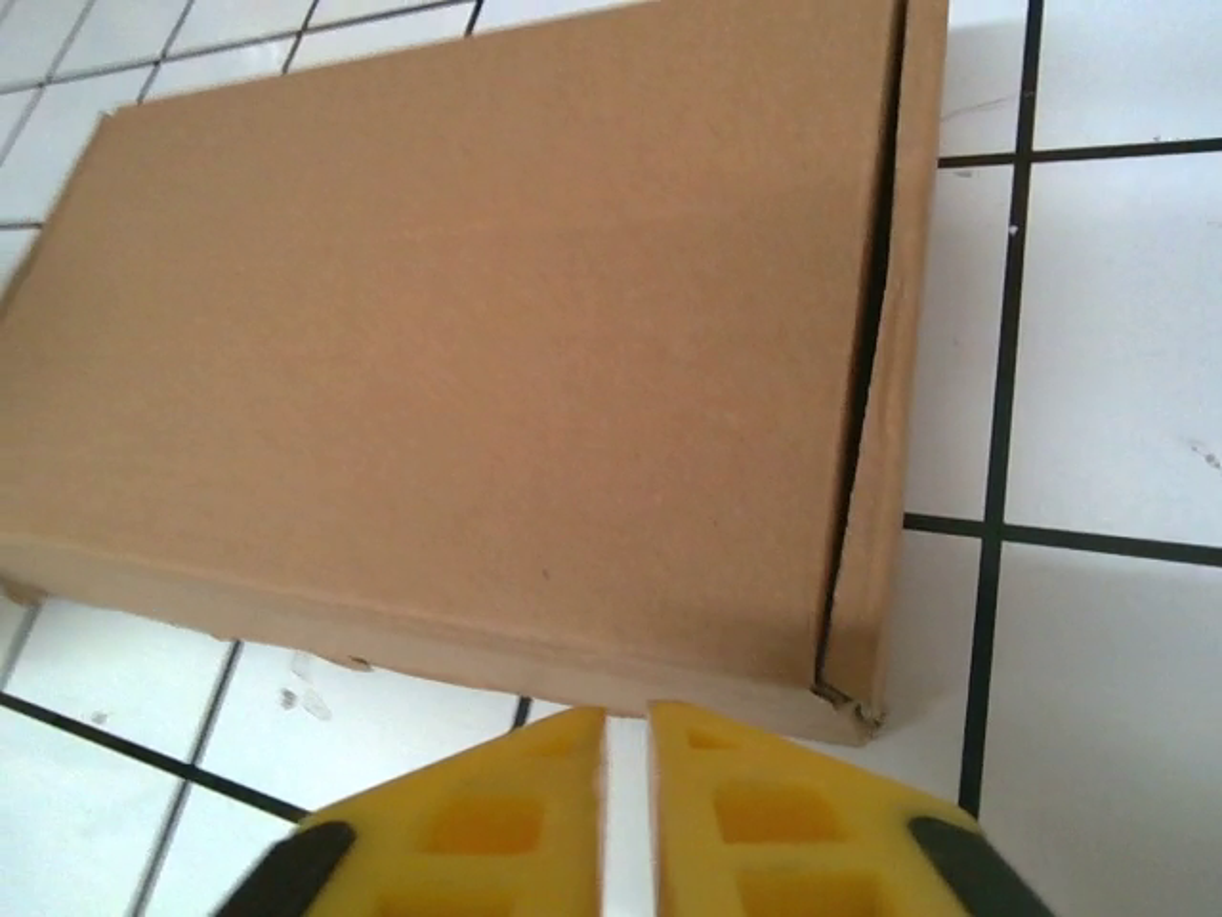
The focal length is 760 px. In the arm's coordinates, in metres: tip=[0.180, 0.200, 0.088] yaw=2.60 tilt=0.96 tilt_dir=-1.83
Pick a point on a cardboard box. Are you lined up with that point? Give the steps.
Cardboard box: pixel (482, 362)
Going straight down, the gripper lands at: (690, 759)
Gap right in the image ≈ -0.040 m
Gap up in the image ≈ 0.080 m
Image right, in the arm's axes = (cos(yaw), sin(yaw)) = (cos(2.60), sin(2.60)) = (-0.857, 0.516)
Image up, in the arm's axes = (-sin(yaw), cos(yaw)) = (-0.516, -0.857)
Move = gap right × image right + gap up × image up = -0.040 × (-0.857, 0.516) + 0.080 × (-0.516, -0.857) = (-0.007, -0.089) m
Goal = tip + move = (0.180, 0.200) + (-0.007, -0.089) = (0.173, 0.111) m
Distance to move = √((-0.007)² + (-0.089)²) = 0.089 m
Lined up (within 0.02 m)? 0.089 ≥ 0.02, so no
